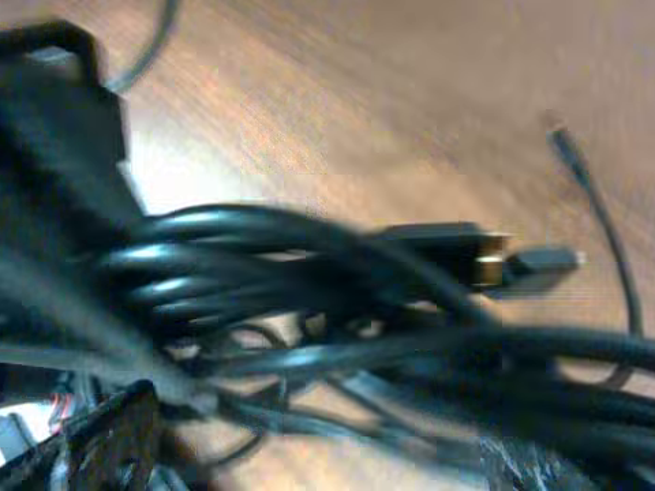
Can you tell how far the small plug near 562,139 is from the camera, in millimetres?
About 312 millimetres.
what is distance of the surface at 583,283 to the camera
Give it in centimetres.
About 29.4 centimetres.
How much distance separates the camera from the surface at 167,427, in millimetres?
About 383 millimetres.
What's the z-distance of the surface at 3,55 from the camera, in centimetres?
About 11.7 centimetres.
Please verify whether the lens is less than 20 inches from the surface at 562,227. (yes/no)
Yes.
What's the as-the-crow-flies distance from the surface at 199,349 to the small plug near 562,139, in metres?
About 0.301 metres.
